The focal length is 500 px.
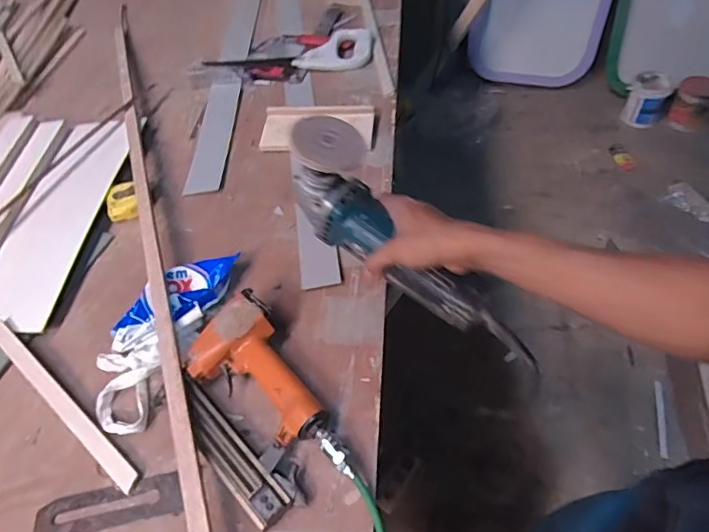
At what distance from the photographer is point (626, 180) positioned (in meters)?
1.915

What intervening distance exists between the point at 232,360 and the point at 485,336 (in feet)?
3.367

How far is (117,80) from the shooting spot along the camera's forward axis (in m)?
1.027

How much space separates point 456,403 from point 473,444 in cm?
11.7

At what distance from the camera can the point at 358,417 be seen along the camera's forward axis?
22.90 inches

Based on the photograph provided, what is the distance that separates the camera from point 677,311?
0.384 meters

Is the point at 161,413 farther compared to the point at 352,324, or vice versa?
the point at 352,324

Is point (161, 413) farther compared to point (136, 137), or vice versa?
point (136, 137)

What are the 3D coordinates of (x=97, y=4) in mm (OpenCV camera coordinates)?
(-649, -661, 1273)

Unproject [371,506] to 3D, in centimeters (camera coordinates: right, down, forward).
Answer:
(1.8, 24.7, 51.8)

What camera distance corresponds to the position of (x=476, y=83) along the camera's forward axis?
89.29 inches

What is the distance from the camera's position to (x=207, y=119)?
3.194ft

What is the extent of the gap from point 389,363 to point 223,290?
86.1 centimetres

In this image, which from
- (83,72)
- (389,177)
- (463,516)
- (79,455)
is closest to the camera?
(79,455)

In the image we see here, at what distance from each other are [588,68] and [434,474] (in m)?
1.933

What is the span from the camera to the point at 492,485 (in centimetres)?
133.2

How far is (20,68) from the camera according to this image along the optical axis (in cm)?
106.1

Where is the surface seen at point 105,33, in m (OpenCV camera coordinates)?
(-0.573, -0.534, 1.158)

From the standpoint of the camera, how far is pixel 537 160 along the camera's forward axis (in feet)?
6.611

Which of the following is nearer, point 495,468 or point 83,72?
point 83,72

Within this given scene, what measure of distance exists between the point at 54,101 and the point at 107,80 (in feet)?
0.360

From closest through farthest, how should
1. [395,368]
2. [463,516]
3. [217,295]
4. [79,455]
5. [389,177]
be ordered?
[79,455] < [217,295] < [389,177] < [463,516] < [395,368]

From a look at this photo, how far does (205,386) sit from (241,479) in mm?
138
